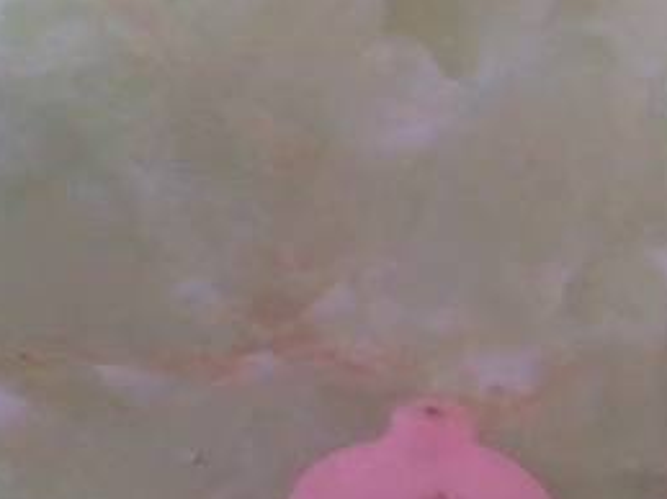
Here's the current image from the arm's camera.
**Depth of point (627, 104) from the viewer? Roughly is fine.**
12 cm

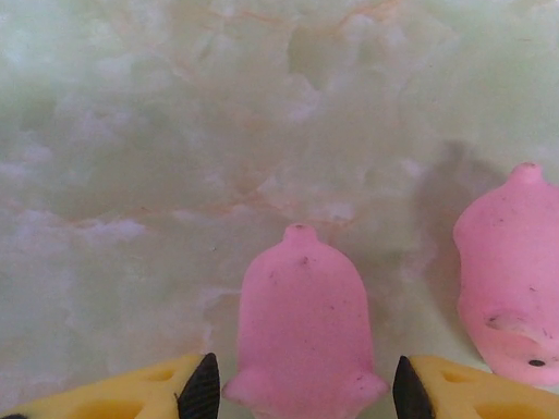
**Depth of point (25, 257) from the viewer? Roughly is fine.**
12 cm

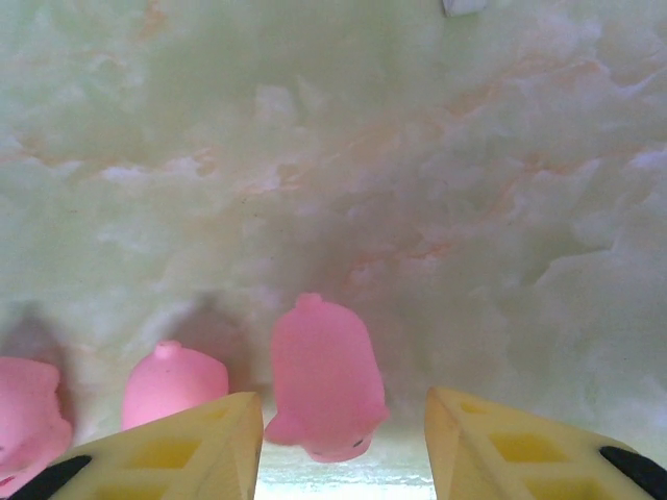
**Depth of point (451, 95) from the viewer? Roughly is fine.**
13 cm

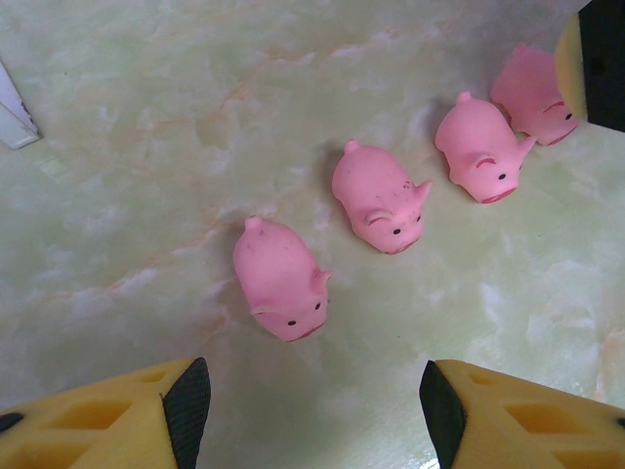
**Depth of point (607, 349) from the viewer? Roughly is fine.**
17 cm

